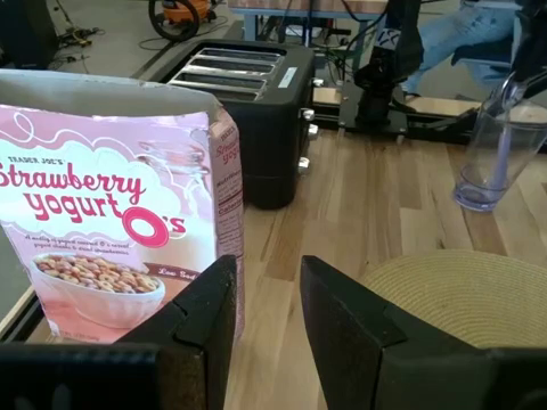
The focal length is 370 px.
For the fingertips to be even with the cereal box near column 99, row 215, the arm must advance 0.165 m.
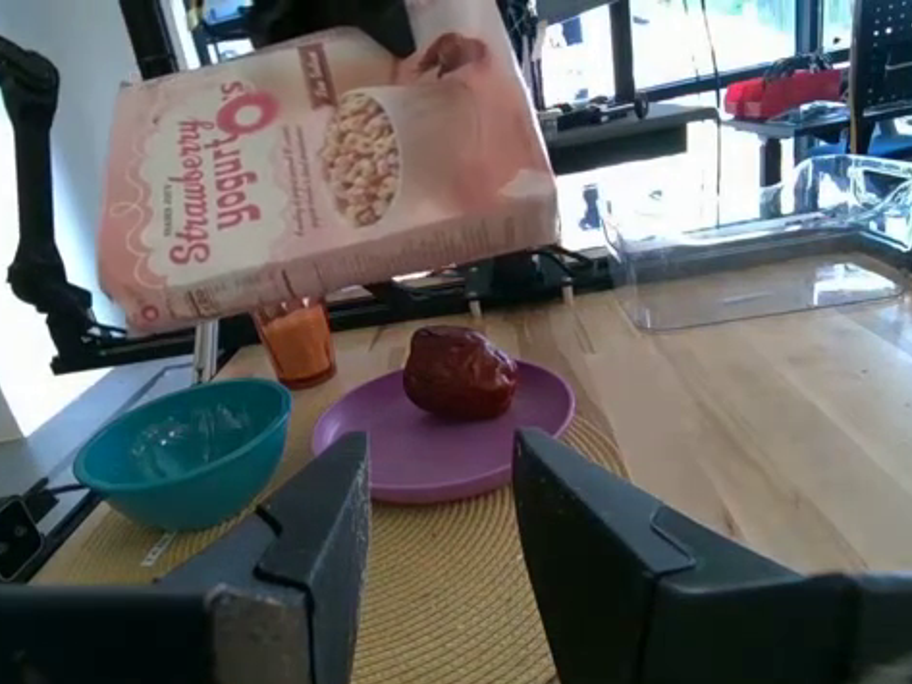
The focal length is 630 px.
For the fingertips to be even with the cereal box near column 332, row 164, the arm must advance 0.305 m.
